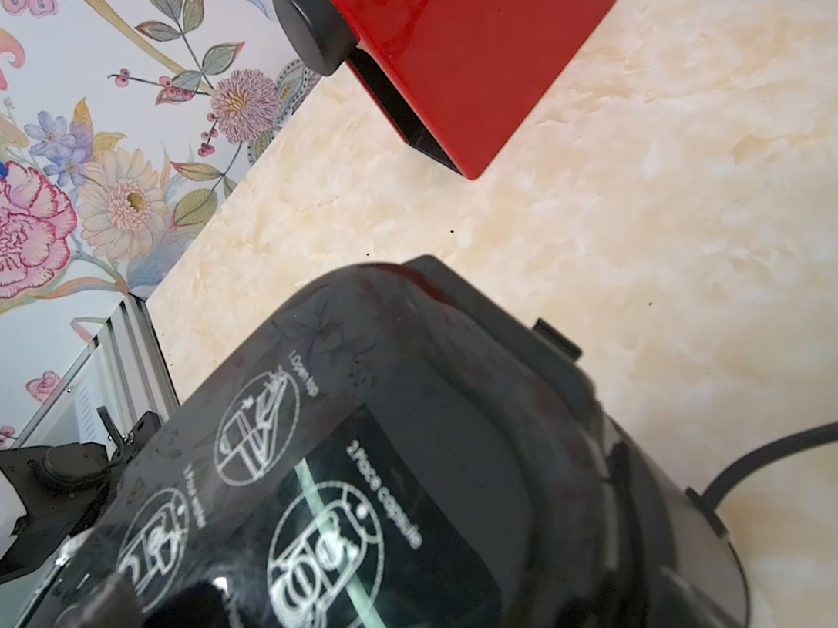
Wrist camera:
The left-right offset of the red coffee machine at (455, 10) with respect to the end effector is 4 centimeters to the right.
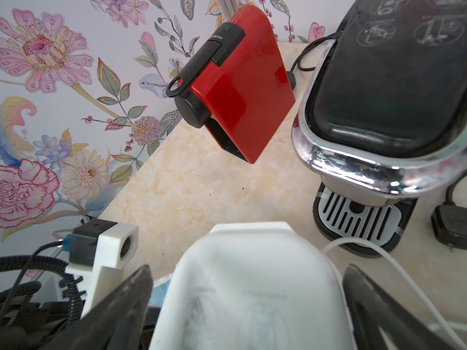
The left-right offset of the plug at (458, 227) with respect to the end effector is 24 centimeters to the right.
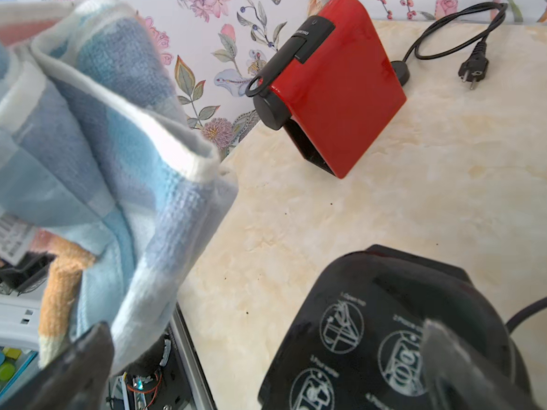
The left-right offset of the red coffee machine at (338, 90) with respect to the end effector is 10 centimeters to the right.
